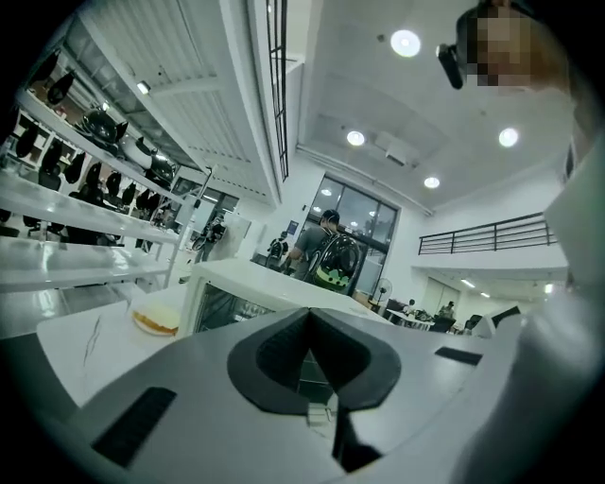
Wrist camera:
Point [306, 239] is at a depth of 1.34 m.
Point [219, 304] sits 0.29 m from the camera.
In this image, the depth of point [388, 267] is roughly 4.48 m.
Along the camera's viewing axis, point [188, 162] is 1.14 m out.
Seen from the camera, point [176, 288] lies at a depth of 0.48 m.
